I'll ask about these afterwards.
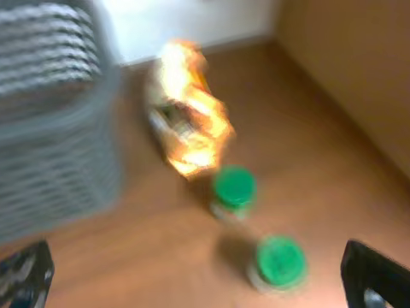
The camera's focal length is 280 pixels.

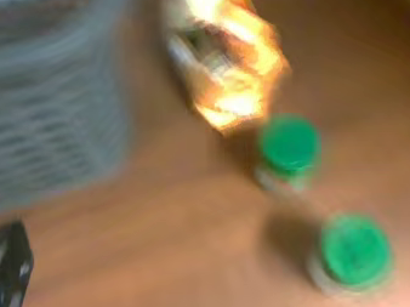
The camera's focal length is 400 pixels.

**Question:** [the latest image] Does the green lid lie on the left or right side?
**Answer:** Right

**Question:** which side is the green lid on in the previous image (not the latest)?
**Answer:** Right

